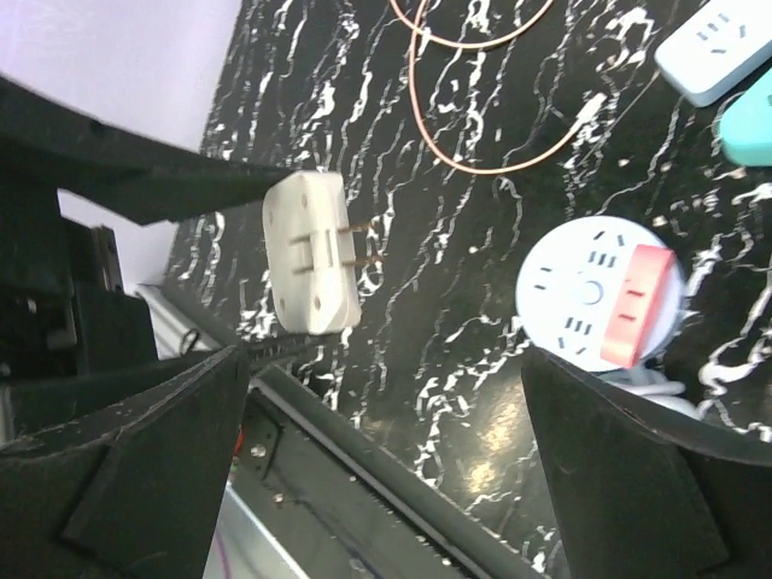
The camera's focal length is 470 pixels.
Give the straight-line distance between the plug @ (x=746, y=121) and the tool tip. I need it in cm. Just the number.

25.3

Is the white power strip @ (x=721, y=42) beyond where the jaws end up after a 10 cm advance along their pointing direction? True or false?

true

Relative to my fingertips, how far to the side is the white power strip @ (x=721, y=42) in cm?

19.5 to the right

